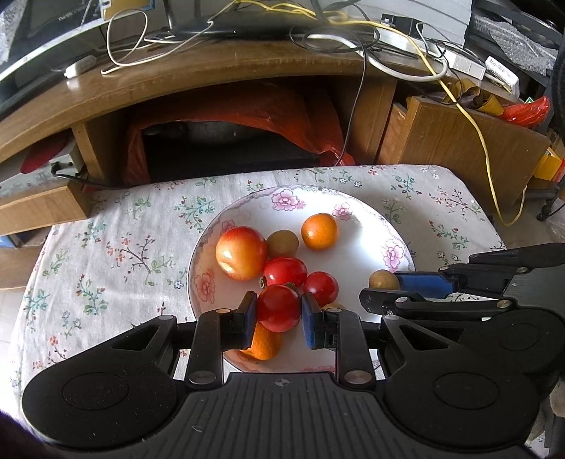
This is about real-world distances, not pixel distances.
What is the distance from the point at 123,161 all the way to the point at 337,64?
0.985 feet

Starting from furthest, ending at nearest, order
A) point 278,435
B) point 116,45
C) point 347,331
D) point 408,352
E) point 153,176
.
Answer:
point 116,45
point 153,176
point 347,331
point 408,352
point 278,435

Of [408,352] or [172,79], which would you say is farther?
[172,79]

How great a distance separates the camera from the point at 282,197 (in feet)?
0.822

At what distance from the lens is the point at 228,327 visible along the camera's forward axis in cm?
10.4

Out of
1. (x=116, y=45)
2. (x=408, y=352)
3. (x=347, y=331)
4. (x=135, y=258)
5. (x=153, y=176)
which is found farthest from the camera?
(x=116, y=45)

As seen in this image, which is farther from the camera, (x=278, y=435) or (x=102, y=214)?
(x=102, y=214)

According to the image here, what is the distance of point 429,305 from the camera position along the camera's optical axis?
0.380ft

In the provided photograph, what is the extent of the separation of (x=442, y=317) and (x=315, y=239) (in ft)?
0.434

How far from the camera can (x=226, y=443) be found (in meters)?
0.039

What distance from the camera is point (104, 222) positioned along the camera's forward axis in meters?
0.258

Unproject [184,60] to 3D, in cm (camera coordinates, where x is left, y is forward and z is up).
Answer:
(10.7, 22.8, 19.6)

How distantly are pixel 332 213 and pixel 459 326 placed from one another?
6.96 inches

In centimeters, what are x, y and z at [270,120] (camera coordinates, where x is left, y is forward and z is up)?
(1.5, 32.0, 15.4)

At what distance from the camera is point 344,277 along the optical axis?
22.3cm

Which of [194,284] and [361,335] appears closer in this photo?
[361,335]

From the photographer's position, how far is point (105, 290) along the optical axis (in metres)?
0.207

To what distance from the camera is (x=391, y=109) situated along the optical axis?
359 millimetres

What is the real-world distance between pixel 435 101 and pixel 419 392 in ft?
1.125

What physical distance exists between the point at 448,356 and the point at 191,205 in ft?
0.904

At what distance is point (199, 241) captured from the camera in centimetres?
20.9

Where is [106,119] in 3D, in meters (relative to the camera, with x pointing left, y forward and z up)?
(0.227, 0.260, 0.155)

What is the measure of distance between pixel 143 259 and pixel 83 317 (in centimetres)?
8.6
